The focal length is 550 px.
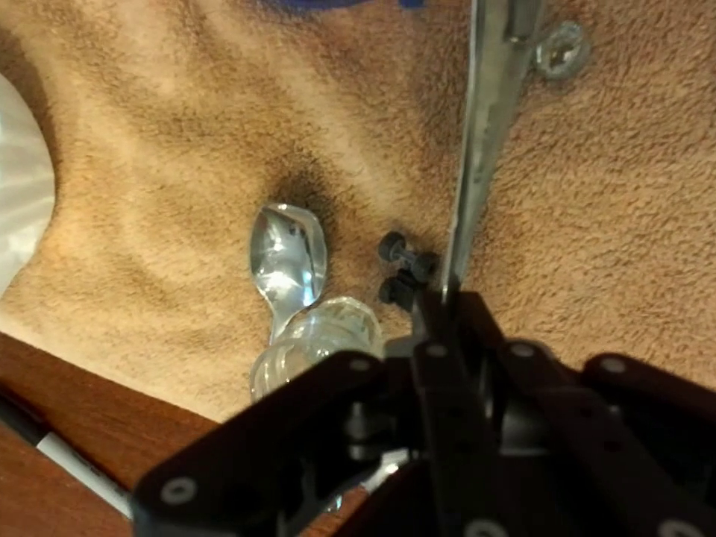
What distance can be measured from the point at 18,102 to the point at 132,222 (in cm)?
7.4

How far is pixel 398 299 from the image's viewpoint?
9.76 inches

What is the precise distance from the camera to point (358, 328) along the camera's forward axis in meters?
0.24

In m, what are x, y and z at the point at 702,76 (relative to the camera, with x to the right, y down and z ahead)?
(0.125, -0.070, 0.202)

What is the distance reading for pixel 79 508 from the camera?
14.44 inches

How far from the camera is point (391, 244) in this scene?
0.24 m

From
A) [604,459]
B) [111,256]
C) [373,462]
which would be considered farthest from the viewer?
[111,256]

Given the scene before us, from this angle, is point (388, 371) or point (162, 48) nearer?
point (388, 371)

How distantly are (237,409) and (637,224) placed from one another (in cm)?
21.8

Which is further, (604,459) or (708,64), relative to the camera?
(708,64)

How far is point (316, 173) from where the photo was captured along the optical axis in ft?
0.81

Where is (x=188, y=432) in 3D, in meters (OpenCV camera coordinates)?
(-0.101, 0.097, 0.322)

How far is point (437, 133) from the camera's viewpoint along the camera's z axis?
228mm

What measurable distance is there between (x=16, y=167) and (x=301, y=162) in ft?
0.40

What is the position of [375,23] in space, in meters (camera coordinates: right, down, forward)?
(0.007, -0.098, 0.219)

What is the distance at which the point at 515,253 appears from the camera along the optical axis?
0.783 ft

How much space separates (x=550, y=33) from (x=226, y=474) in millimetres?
193

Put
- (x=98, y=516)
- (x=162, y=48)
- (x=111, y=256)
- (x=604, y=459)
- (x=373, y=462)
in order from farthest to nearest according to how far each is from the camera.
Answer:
(x=98, y=516) > (x=111, y=256) > (x=162, y=48) > (x=373, y=462) > (x=604, y=459)

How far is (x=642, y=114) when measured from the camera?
210 millimetres

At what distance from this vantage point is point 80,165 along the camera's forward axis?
26.9 cm

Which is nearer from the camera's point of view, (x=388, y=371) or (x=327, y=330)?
(x=388, y=371)

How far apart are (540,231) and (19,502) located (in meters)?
0.39

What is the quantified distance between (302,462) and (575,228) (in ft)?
0.56
